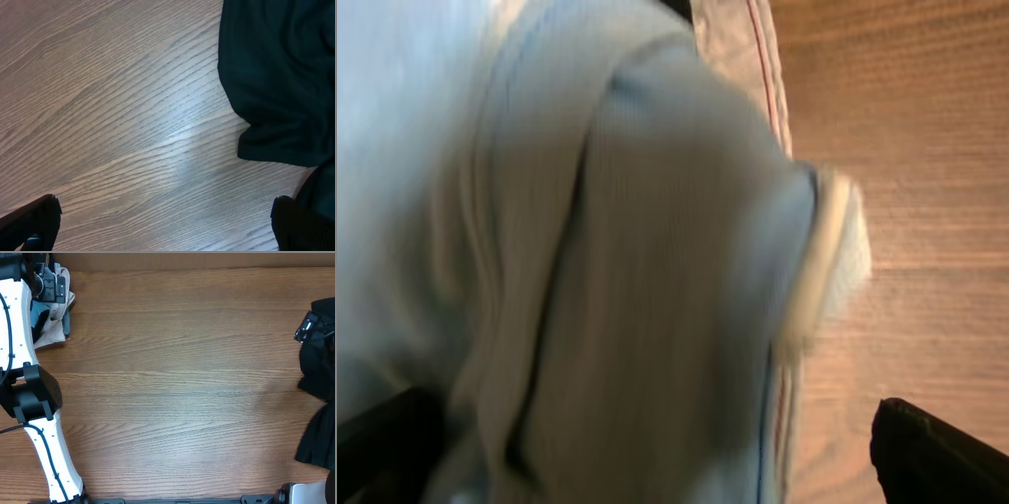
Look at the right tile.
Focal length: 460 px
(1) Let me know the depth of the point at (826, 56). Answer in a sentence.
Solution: Looking through the camera, the point at (826, 56) is about 0.244 m away.
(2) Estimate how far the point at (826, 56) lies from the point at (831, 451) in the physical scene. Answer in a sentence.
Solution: The direct distance between the point at (831, 451) and the point at (826, 56) works out to 0.208 m.
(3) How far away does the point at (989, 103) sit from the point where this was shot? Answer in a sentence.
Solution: Seen from the camera, the point at (989, 103) lies at a depth of 0.235 m.
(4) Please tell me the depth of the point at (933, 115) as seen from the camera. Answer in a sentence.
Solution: The camera depth at the point at (933, 115) is 0.238 m.
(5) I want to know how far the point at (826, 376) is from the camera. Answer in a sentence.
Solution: Looking through the camera, the point at (826, 376) is about 0.238 m away.
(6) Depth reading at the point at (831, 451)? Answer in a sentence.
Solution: Looking through the camera, the point at (831, 451) is about 0.236 m away.
